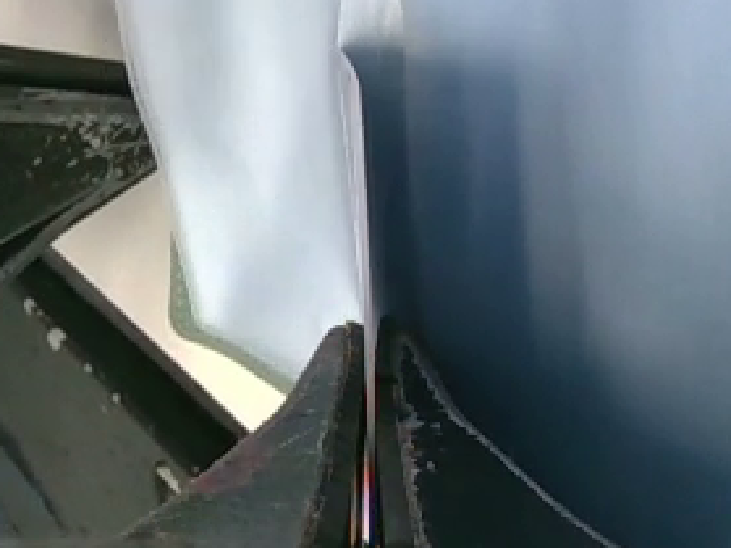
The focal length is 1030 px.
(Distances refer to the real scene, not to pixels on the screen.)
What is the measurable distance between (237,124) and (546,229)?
0.07m

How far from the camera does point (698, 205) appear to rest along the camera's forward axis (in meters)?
0.10

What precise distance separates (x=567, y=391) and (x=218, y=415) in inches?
4.97

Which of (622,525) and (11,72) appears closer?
(622,525)

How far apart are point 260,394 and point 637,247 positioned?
4.40 inches

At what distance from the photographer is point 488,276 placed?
12.5 cm

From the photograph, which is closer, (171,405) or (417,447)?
(417,447)

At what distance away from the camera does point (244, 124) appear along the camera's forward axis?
0.17 metres

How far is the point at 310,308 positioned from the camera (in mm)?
170

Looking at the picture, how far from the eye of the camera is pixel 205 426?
0.770 ft

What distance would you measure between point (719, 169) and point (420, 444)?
38mm

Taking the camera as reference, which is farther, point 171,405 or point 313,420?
point 171,405

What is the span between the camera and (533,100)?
0.360 feet

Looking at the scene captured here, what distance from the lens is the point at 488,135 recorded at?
118mm

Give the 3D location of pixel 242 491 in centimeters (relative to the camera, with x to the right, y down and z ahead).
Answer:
(-1.0, 1.8, 8.9)

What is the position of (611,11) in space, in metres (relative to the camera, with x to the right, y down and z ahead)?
(0.024, -0.025, 0.097)

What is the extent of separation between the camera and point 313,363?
12.8 cm

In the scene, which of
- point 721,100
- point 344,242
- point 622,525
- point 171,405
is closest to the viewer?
point 721,100

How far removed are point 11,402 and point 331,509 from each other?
259 millimetres

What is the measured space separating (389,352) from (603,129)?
0.139 ft

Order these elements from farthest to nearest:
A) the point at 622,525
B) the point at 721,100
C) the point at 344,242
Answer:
1. the point at 344,242
2. the point at 622,525
3. the point at 721,100

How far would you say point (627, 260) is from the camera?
0.345 feet

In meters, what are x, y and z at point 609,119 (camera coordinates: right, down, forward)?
(0.025, -0.016, 0.102)
